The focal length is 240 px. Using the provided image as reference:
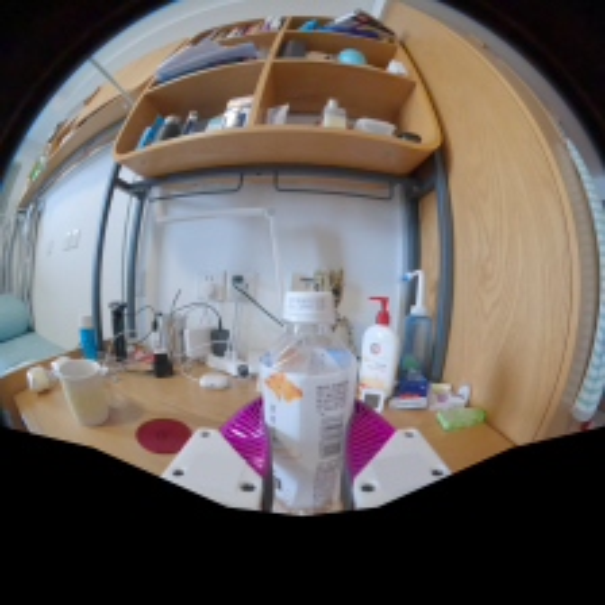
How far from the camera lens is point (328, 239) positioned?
62.9 centimetres

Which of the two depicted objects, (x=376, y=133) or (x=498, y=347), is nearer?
(x=498, y=347)

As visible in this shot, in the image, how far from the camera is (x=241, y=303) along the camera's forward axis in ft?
2.082

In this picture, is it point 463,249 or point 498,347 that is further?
point 463,249

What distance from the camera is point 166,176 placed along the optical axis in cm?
49.1

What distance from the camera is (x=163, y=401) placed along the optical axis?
0.337 metres

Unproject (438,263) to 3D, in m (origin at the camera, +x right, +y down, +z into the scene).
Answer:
(0.289, -0.081, 0.443)

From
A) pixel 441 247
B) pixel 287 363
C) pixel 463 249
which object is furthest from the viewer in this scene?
pixel 441 247

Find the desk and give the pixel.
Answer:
[82, 441]

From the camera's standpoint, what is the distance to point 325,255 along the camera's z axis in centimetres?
63.1

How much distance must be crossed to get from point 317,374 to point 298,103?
780 mm

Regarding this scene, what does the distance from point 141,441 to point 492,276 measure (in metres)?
0.599

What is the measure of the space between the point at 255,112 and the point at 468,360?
64.8 centimetres

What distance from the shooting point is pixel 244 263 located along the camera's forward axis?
63.0cm

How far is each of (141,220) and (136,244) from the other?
0.284 ft

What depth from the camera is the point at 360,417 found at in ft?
0.355

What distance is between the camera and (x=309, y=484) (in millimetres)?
103

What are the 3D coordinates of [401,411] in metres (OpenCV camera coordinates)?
(0.172, 0.197, 0.361)
